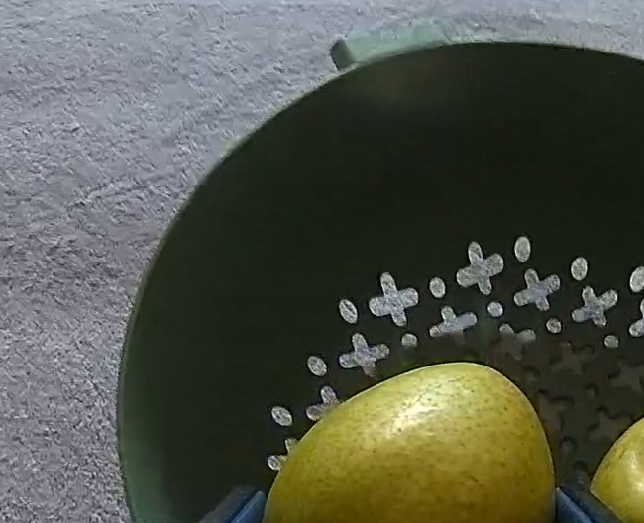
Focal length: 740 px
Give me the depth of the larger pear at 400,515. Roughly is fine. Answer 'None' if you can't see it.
11 centimeters.
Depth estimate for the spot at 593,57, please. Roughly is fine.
19 centimeters.
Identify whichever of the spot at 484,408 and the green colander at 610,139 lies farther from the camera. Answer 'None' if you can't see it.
The green colander at 610,139.
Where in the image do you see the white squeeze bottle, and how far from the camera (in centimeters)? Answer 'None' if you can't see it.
None
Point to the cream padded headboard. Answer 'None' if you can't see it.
None
